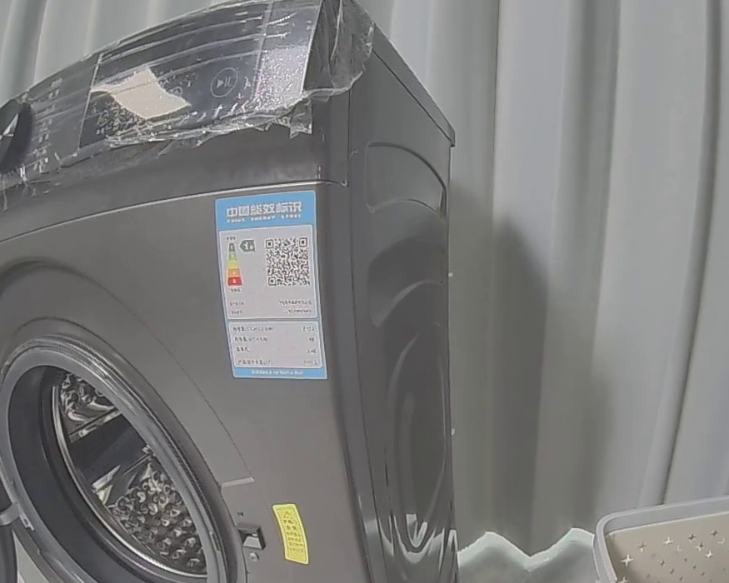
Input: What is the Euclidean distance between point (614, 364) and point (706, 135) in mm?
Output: 469mm
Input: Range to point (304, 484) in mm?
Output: 290mm
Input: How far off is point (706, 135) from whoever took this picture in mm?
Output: 585mm
